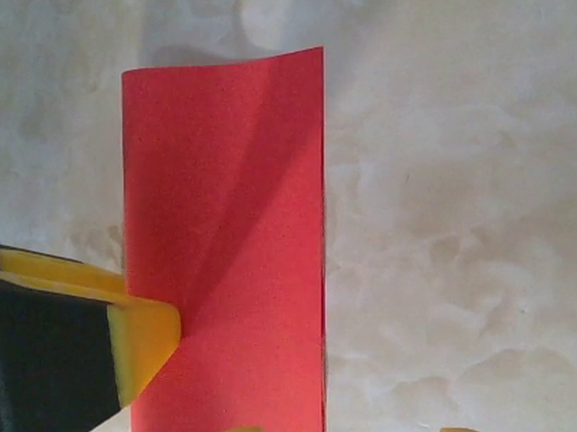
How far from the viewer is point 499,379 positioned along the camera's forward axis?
5.45 inches

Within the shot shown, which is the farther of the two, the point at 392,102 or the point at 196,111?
the point at 196,111

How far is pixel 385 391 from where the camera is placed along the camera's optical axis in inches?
6.44

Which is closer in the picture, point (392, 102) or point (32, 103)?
point (392, 102)

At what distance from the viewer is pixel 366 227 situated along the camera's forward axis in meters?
0.17

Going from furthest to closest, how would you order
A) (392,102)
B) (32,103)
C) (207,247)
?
(32,103)
(207,247)
(392,102)

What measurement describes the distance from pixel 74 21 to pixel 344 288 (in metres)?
0.20

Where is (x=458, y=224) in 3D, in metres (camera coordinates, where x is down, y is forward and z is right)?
(0.002, 0.146, 0.047)

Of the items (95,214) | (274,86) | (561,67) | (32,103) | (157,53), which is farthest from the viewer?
(32,103)

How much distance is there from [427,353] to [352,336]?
2.7 centimetres

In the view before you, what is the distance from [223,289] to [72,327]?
2.19 inches

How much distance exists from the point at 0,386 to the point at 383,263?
0.381 feet

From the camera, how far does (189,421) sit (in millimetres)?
222

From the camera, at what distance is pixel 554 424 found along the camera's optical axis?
12.9 centimetres

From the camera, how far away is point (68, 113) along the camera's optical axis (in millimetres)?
289

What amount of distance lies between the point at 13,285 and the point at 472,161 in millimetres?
138

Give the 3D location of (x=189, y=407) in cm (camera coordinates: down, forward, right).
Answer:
(7.8, 22.2, -4.0)

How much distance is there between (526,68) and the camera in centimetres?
13.3

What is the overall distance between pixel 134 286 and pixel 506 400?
0.16m

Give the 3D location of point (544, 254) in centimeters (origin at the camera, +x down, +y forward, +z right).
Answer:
(1.0, 13.0, 6.4)

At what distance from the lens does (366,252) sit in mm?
167

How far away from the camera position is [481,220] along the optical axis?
0.464 feet

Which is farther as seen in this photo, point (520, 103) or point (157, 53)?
point (157, 53)
